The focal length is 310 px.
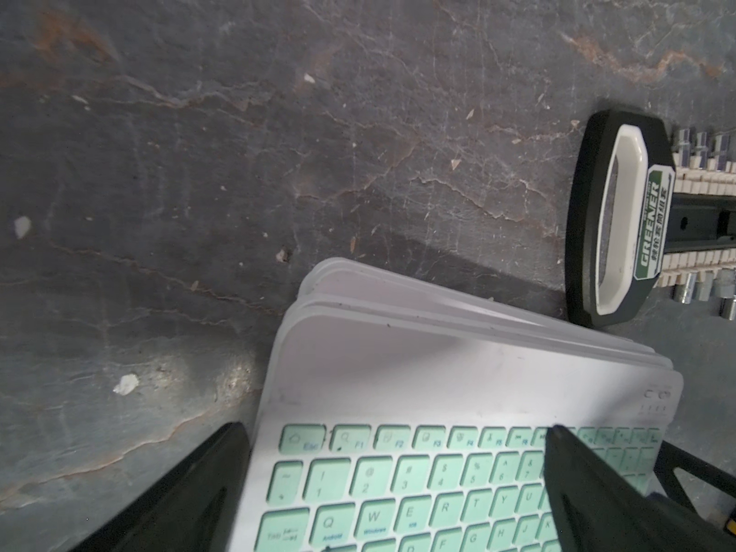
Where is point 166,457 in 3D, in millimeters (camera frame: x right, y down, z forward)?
(-88, 75, 146)

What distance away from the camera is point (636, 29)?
0.219m

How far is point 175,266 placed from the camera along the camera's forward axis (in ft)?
0.456

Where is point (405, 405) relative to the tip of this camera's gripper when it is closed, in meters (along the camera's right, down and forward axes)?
(0.005, -0.008, 0.006)

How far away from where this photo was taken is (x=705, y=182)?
0.783 ft

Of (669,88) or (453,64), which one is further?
(669,88)

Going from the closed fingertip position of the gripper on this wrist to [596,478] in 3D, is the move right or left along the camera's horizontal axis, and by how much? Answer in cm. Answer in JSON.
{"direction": "right", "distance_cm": 4.6}

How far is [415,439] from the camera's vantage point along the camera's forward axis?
0.346 ft

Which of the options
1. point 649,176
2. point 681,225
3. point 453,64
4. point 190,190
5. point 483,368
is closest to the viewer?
point 483,368

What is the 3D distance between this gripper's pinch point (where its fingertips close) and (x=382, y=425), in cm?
0.6

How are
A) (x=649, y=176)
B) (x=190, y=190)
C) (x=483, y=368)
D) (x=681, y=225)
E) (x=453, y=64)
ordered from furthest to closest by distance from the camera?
1. (x=681, y=225)
2. (x=649, y=176)
3. (x=453, y=64)
4. (x=190, y=190)
5. (x=483, y=368)

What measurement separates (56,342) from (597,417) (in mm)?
231

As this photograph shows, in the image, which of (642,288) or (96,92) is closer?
(96,92)

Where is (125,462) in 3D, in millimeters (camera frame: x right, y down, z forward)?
(-101, 73, 141)

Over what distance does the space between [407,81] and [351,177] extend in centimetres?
6.1

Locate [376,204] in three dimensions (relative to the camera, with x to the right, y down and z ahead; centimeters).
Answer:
(0.6, -3.7, 16.9)

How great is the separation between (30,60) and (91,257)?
0.065m

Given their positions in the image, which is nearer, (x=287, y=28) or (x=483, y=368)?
(x=483, y=368)

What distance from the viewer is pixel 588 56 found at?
0.210 metres

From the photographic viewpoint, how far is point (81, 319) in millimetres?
130

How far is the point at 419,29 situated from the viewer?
6.54 inches

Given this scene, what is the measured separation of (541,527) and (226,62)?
244 mm

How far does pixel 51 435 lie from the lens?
13.1 centimetres

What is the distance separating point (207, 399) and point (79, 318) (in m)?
0.057

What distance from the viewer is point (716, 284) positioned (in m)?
0.278

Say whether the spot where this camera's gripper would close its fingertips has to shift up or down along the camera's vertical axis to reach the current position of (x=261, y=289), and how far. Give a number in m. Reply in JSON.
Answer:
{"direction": "up", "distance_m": 0.042}

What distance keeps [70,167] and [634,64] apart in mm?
356
